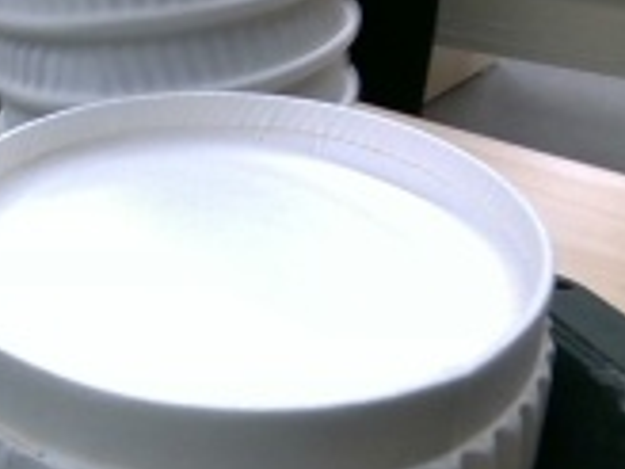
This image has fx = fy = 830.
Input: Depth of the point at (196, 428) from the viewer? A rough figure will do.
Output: I'd estimate 6 centimeters.
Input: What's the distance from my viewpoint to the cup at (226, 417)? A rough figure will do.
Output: About 6 centimeters from the camera.
